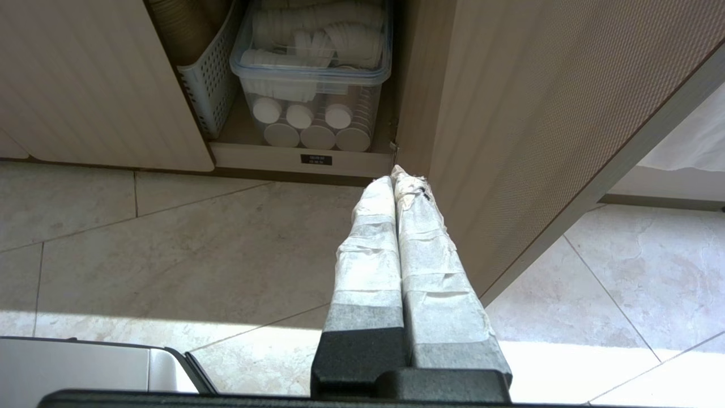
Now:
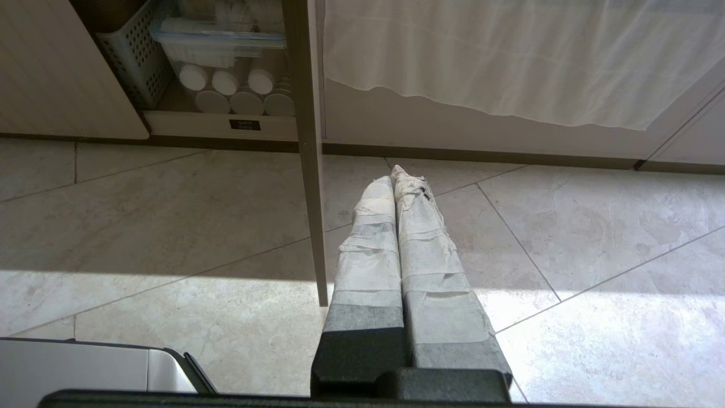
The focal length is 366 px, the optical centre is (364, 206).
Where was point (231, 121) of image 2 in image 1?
[302, 156]
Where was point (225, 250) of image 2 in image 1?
[299, 297]
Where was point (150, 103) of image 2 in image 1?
[214, 133]
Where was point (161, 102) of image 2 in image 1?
[222, 130]
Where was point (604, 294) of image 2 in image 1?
[708, 355]
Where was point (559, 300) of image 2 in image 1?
[660, 361]
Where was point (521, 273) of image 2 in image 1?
[613, 328]
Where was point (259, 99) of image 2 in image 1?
[332, 133]
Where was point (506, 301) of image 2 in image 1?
[601, 361]
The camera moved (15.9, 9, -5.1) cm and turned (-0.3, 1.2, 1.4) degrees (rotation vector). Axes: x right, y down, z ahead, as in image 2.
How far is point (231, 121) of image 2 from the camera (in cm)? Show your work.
Same point in image 1: (302, 156)
Lens distortion: small
Without the rotation = (302, 156) rotated by (0.3, -1.2, -1.4) degrees = (293, 155)
Disparity in x = 293 - 231 = 62 px
Pixels from centre = 293 - 364 = -71 px
Depth = (focal length * move right - pixels from centre * move ahead) / disparity = (366 * 15.9 - (-71) * (-5.1)) / 62 = (5819.4 - 362.1) / 62 = 5457.3 / 62 = 88.0 cm
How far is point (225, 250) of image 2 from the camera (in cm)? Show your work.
Same point in image 1: (299, 297)
Lens distortion: small
Without the rotation = (299, 297) rotated by (0.3, -1.2, -1.4) degrees = (293, 297)
Disparity in x = 293 - 225 = 68 px
Pixels from centre = 293 - 364 = -71 px
Depth = (focal length * move right - pixels from centre * move ahead) / disparity = (366 * 15.9 - (-71) * (-5.1)) / 68 = (5819.4 - 362.1) / 68 = 5457.3 / 68 = 80.3 cm
